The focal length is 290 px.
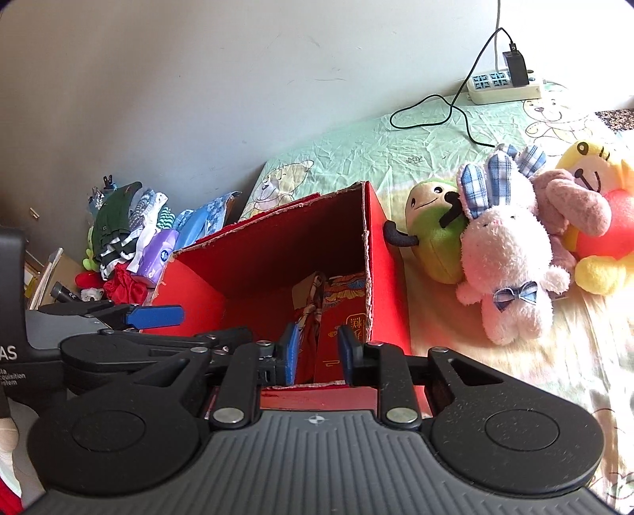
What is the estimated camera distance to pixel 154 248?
0.606 m

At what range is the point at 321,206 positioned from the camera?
0.282 meters

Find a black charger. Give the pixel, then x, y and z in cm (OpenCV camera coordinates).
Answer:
[514, 67], at (35.7, -34.0, 35.4)

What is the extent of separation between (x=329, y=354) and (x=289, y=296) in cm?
12.9

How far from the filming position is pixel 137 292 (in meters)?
0.582

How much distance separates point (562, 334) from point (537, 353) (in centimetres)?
3.1

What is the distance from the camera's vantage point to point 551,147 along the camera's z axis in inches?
12.26

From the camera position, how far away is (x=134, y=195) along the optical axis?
0.609 meters

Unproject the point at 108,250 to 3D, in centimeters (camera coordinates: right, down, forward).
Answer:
(-51.3, -1.6, 59.7)

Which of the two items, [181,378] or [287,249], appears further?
[287,249]

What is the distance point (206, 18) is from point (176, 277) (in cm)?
52.9

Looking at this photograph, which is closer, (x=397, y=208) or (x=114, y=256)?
(x=397, y=208)

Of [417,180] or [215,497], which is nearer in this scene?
[215,497]

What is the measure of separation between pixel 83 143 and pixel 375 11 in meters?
0.875

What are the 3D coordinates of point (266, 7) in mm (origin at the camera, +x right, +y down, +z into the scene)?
(-98, -494, 420)

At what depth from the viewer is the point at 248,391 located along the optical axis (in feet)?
0.210

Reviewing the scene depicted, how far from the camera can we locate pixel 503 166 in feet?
0.652

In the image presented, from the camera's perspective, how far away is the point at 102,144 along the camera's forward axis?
0.653 meters
